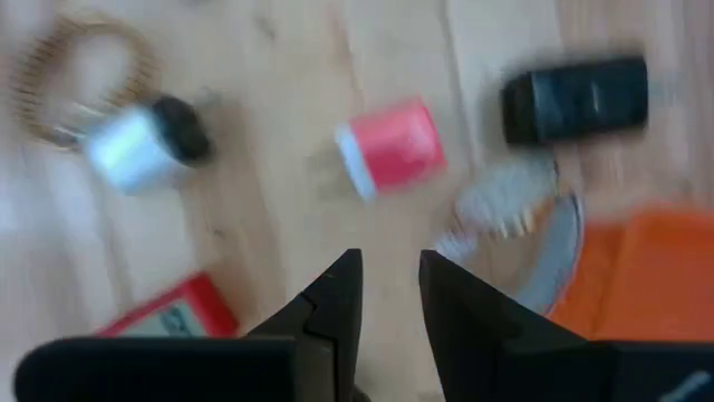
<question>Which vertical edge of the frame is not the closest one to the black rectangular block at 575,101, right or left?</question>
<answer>left</answer>
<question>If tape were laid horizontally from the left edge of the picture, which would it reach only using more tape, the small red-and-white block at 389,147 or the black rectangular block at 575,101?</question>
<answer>the black rectangular block</answer>
